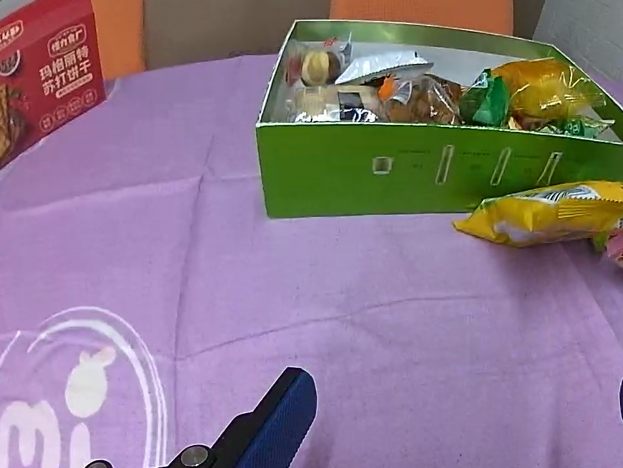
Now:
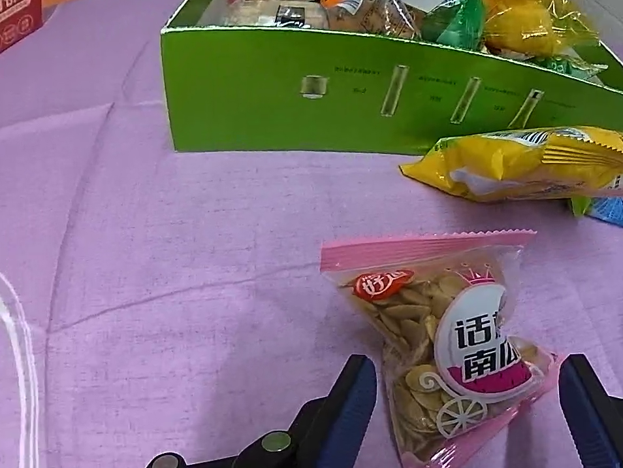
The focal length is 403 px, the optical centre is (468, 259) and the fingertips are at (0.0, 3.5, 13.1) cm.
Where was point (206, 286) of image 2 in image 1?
[311, 321]
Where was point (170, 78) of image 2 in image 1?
[265, 163]
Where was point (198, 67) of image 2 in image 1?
[289, 155]
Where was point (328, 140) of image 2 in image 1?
[394, 205]
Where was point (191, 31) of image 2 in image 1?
[281, 125]
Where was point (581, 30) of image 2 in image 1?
[589, 93]
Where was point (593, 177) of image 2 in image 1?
[599, 223]
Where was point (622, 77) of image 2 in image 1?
out of view
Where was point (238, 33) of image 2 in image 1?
[320, 127]
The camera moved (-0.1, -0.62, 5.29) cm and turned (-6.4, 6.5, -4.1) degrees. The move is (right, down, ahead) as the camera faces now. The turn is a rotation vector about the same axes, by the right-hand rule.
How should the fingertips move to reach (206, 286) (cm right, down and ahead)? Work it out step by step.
Match in image 1: (311, 321)
Lens distortion: too large to triangulate
Depth ≈ 13.3 cm
Right of the camera ≈ -10.2 cm
Down from the camera ≈ 1.0 cm
Offset = (right, down, depth) − fingertips = (-10.2, 1.0, 13.3) − (0.0, 3.5, 13.1) = (-10.2, -2.5, 0.2) cm
Between the fingers? no
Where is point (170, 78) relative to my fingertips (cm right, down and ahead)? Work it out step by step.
Match in image 1: (265, 163)
Lens distortion: too large to triangulate
Depth ≈ 12.5 cm
Right of the camera ≈ -12.8 cm
Down from the camera ≈ -7.8 cm
Offset = (right, down, depth) − fingertips = (-12.8, -7.8, 12.5) − (0.0, 3.5, 13.1) = (-12.8, -11.3, -0.6) cm
Between the fingers? no
